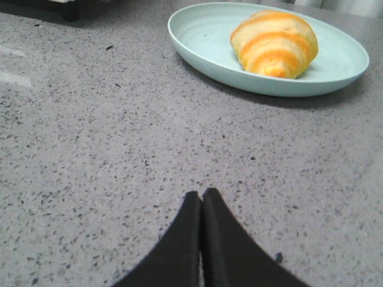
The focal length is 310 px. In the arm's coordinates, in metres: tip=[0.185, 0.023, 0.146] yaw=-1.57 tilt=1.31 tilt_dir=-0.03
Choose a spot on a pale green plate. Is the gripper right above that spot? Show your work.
Pale green plate: pixel (201, 39)
Spot straight below the gripper: (197, 271)
Offset right in the picture ≈ 0.005 m
Offset up in the picture ≈ 0.270 m
Picture right, in the arm's axes = (cos(yaw), sin(yaw)) = (cos(-1.57), sin(-1.57)) = (0.001, -1.000)
Picture up, in the arm's axes = (-sin(yaw), cos(yaw)) = (1.000, 0.001)
Move = offset right * picture right + offset up * picture up = 0.005 * (0.001, -1.000) + 0.270 * (1.000, 0.001) = (0.270, -0.005) m
New position = tip + move = (0.185, 0.023) + (0.270, -0.005) = (0.455, 0.018) m
Length of the move = sqrt(0.270^2 + (-0.005)^2) = 0.270 m
Lined up (within 0.02 m)? 0.270 >= 0.02, so no
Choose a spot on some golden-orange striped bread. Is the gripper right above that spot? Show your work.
Golden-orange striped bread: pixel (275, 44)
Spot straight below the gripper: (197, 271)
Offset right in the picture ≈ 0.065 m
Offset up in the picture ≈ 0.186 m
Picture right, in the arm's axes = (cos(yaw), sin(yaw)) = (cos(-1.57), sin(-1.57)) = (0.001, -1.000)
Picture up, in the arm's axes = (-sin(yaw), cos(yaw)) = (1.000, 0.001)
Move = offset right * picture right + offset up * picture up = 0.065 * (0.001, -1.000) + 0.186 * (1.000, 0.001) = (0.186, -0.065) m
New position = tip + move = (0.185, 0.023) + (0.186, -0.065) = (0.371, -0.042) m
Length of the move = sqrt(0.186^2 + (-0.065)^2) = 0.197 m
Lined up (within 0.02 m)? 0.197 >= 0.02, so no
